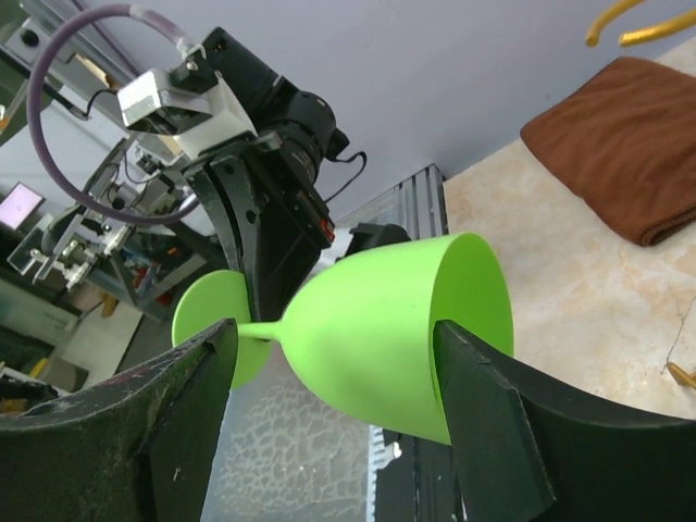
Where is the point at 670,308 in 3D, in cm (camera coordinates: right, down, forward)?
(29.1, 3.9, 38.0)

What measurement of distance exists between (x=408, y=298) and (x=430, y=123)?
641 millimetres

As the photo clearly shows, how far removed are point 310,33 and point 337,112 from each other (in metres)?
0.132

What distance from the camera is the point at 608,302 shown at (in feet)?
1.381

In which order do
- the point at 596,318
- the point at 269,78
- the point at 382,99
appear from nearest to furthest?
the point at 269,78, the point at 596,318, the point at 382,99

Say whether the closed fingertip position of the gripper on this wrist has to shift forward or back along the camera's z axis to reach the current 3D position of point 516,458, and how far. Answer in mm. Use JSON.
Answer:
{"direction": "back", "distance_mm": 75}

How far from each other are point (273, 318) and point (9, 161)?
3.923 meters

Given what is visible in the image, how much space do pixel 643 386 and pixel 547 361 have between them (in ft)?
0.283

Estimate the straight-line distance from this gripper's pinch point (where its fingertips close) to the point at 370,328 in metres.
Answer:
0.014

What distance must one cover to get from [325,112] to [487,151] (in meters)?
0.480

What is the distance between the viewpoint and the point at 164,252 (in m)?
3.404

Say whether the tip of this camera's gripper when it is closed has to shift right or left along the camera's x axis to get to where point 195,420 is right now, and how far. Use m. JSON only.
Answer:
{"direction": "left", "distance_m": 0.031}

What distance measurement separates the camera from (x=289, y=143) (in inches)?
12.35

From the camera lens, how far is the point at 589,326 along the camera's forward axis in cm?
42.0

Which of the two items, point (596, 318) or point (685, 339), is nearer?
point (685, 339)

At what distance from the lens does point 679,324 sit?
36.8 cm

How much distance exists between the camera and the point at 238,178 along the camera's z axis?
0.885 ft

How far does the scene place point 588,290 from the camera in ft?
1.449

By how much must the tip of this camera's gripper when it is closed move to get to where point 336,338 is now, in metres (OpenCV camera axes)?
(-0.001, 0.009, 0.018)

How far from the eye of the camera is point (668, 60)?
21.47 inches

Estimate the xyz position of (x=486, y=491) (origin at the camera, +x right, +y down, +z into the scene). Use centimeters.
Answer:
(2.9, 4.8, 9.0)

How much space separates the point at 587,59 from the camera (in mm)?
626

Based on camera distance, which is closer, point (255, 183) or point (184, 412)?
point (184, 412)

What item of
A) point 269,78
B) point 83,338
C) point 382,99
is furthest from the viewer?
point 83,338

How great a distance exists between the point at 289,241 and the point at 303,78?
478 mm

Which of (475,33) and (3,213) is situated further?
(3,213)

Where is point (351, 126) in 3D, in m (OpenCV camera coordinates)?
(0.007, -0.240, 0.742)
